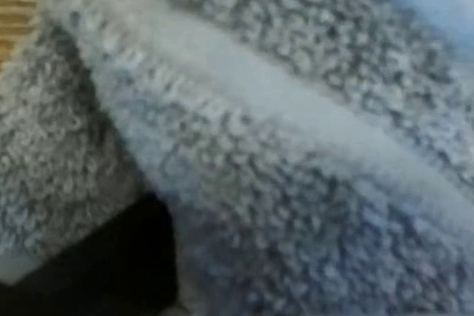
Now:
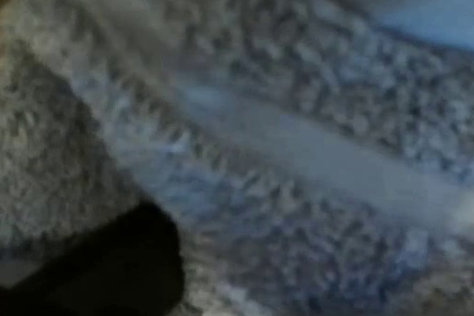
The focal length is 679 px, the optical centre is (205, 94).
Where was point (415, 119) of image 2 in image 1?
moved
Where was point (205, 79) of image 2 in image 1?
moved
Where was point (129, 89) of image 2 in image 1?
moved
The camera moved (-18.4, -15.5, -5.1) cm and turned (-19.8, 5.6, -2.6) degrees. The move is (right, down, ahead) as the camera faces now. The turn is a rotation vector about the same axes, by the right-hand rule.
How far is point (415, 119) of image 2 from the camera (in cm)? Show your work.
Match in image 1: it moved, so can't triangulate
Estimated depth ≈ 11.7 cm
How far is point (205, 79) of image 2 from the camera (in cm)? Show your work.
Match in image 1: it moved, so can't triangulate
Estimated depth ≈ 11.1 cm
